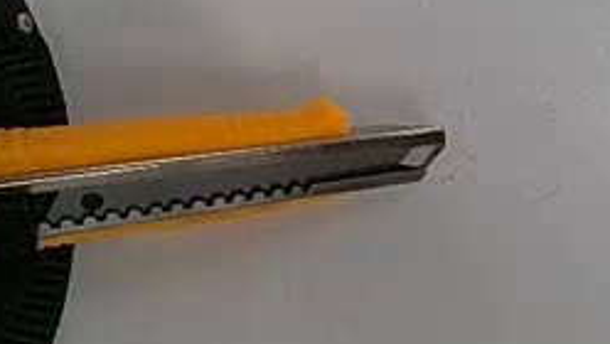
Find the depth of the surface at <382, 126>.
approximately 15.7 centimetres

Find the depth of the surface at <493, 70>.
approximately 16.2 centimetres

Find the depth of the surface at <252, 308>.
approximately 15.3 centimetres

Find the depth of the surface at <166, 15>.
approximately 15.3 centimetres

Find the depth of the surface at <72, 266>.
approximately 14.5 centimetres

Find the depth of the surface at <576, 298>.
approximately 16.2 centimetres

